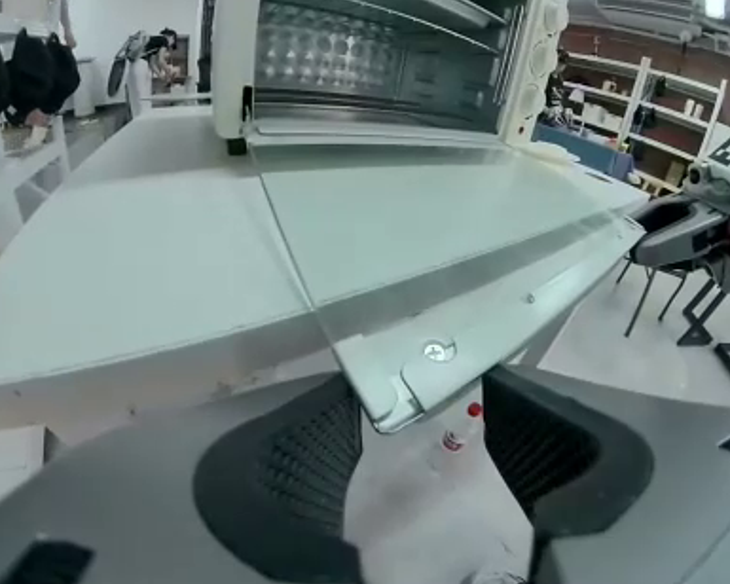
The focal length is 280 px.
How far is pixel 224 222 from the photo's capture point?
13.1 cm

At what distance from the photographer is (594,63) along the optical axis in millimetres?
2116

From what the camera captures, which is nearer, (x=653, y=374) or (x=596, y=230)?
(x=596, y=230)

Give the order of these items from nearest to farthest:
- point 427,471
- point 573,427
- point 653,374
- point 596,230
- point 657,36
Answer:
point 573,427 → point 596,230 → point 427,471 → point 653,374 → point 657,36

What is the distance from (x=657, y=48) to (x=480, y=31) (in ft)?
13.812

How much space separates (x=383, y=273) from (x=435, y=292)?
0.022 metres

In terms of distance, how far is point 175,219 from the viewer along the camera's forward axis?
0.431 feet

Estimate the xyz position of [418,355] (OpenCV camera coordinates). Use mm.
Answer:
(17, 22, 95)

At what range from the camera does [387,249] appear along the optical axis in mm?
123

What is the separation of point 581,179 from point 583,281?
345mm

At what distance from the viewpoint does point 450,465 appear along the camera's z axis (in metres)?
0.752

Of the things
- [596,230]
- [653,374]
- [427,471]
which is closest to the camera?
[596,230]

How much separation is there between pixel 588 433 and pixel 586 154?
2.580 metres

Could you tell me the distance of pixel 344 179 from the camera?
0.162 metres

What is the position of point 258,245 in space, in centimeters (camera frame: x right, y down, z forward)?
(-4.7, -1.9, 12.3)

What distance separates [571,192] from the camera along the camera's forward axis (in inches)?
8.37

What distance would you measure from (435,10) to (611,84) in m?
4.162

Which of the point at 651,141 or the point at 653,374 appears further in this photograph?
the point at 651,141

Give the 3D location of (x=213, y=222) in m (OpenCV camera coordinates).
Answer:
(-0.074, -0.031, 0.131)

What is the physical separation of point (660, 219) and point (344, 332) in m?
0.344

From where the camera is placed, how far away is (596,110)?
2.400 meters

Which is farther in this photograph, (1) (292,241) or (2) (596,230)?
(2) (596,230)

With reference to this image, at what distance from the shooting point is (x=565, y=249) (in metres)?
0.130
